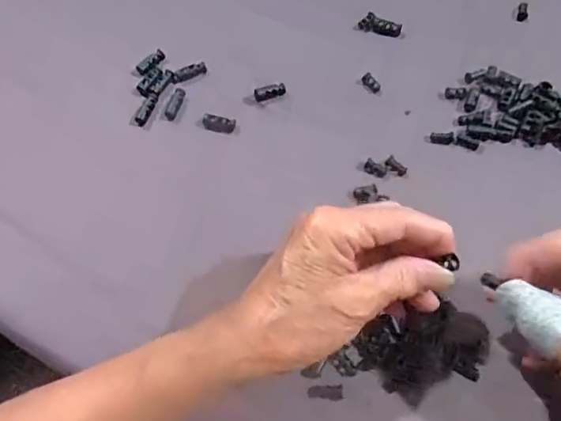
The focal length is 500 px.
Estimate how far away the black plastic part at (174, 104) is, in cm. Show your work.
Opposite edges: (182, 88), (167, 120)
Real span ~ 2.6 cm
Span in the image = sqrt((182 - 167)**2 + (120 - 88)**2) = 35 px
Depth = focal length * real span / span in the image = 500 * 2.6 / 35 = 37.1 cm
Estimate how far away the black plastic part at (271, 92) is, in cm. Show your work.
Opposite edges: (253, 96), (285, 87)
Real span ~ 2.6 cm
Span in the image = sqrt((285 - 253)**2 + (96 - 87)**2) = 33 px
Depth = focal length * real span / span in the image = 500 * 2.6 / 33 = 39.4 cm
